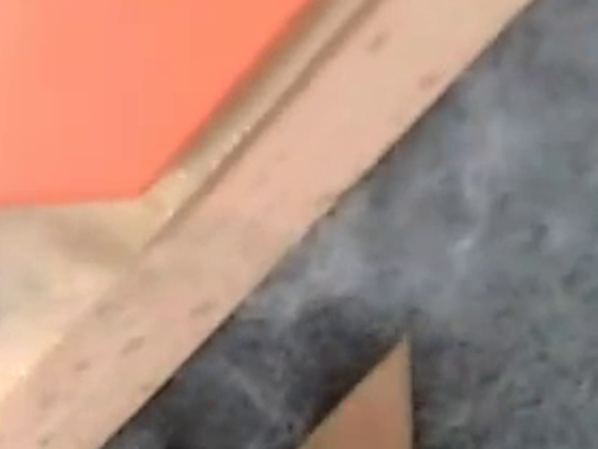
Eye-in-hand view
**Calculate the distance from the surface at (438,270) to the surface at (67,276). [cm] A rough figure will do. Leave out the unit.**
4

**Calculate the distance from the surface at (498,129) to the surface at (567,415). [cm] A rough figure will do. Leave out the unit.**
4

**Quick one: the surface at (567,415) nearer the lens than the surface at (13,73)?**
nope

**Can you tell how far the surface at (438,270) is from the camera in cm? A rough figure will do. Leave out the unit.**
11

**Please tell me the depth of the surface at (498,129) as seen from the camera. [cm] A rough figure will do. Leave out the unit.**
11

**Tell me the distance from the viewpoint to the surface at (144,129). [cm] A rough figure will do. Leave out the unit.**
9

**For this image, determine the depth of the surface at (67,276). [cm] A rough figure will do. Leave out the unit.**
11

